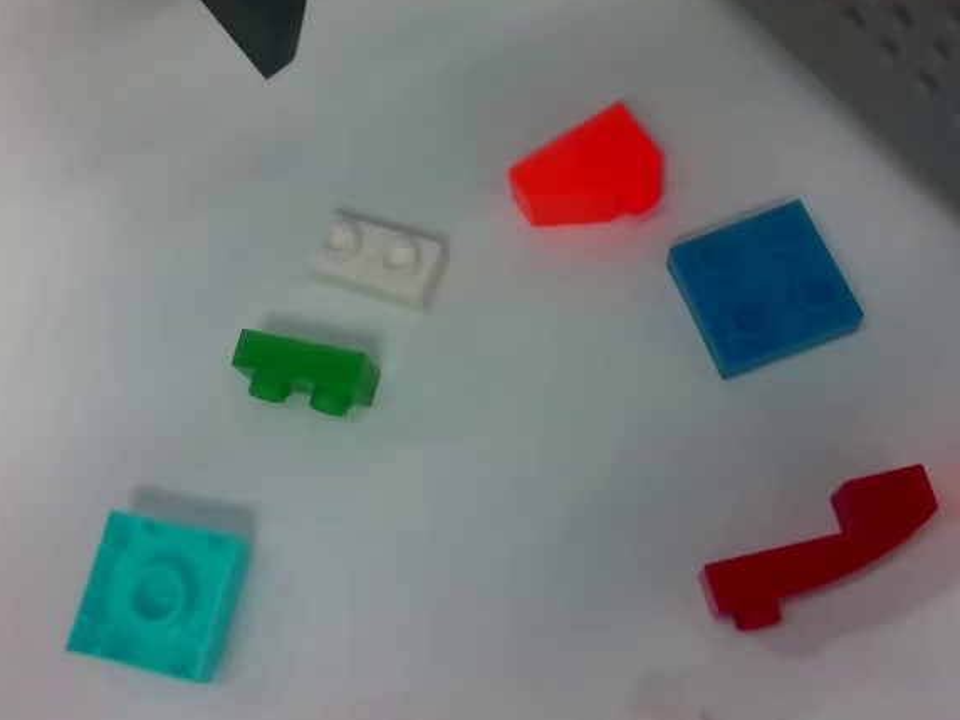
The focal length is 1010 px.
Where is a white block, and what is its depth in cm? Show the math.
Pixel: (378, 255)
Opposite edges: (321, 240), (439, 277)
Size in the image = √((439 − 321)² + (277 − 240)²) = 124 px
Physical size ≈ 3.1 cm
Depth = focal length × physical size / size in the image = 1010 × 3.1 / 124 = 25.2 cm
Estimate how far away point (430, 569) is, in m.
0.22
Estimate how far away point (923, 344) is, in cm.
22.5
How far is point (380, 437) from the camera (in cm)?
23.7
